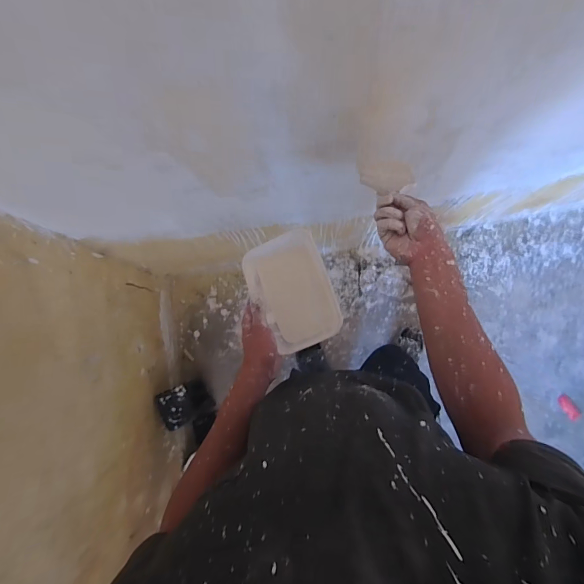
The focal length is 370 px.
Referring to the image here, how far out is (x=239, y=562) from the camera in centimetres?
21.7

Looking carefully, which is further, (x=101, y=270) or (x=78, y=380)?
(x=101, y=270)

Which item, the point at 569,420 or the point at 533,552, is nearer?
the point at 533,552

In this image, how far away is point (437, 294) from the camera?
483mm

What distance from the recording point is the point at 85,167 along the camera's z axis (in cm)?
83.1

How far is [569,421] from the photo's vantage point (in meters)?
1.303

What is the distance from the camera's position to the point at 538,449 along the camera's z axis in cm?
34.3

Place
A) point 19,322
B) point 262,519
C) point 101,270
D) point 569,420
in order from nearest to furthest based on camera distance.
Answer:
1. point 262,519
2. point 19,322
3. point 101,270
4. point 569,420

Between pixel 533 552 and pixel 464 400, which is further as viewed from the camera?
pixel 464 400

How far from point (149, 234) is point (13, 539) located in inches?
28.01

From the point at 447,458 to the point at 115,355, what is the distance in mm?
935

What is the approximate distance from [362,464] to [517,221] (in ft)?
4.922

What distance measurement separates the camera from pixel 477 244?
1.448 metres

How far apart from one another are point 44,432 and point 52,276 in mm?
322

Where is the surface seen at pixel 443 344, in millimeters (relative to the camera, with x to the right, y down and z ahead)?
(194, 68, 469)

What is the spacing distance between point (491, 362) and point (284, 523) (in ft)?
1.076

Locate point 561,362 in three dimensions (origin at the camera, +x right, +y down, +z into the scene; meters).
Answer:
(1.004, 0.263, 1.367)

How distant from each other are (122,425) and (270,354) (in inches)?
26.42

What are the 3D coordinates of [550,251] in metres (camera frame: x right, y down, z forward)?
(1.013, -0.157, 1.437)

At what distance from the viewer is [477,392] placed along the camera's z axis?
43.5 cm

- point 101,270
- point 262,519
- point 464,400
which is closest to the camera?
point 262,519

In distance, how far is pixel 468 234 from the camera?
1460 mm

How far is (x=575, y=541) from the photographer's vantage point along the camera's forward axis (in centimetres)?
21.4
